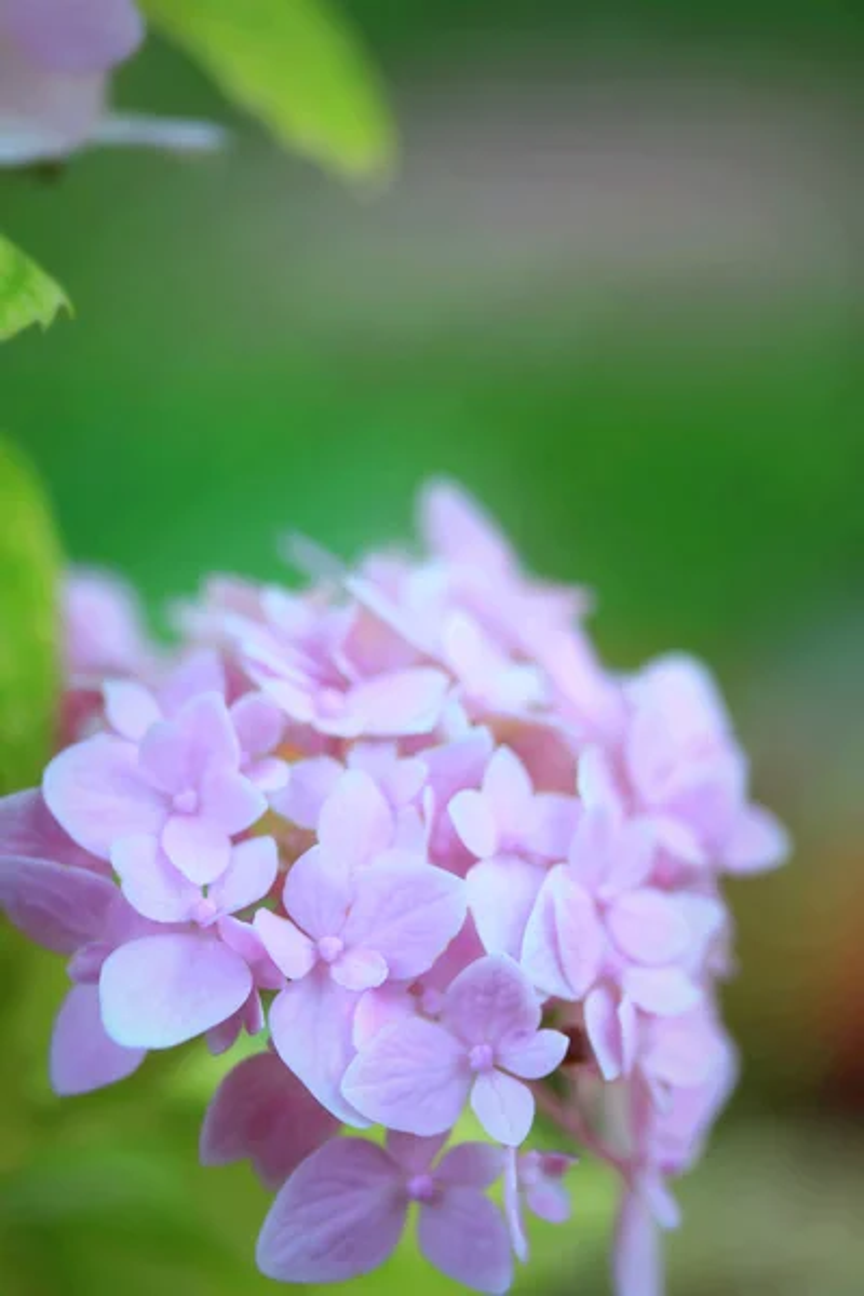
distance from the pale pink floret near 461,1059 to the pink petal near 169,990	42 millimeters
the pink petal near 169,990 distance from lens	287 millimeters
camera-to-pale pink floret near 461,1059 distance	294 millimeters
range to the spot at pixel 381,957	293 millimeters
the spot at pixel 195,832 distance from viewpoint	300 millimeters
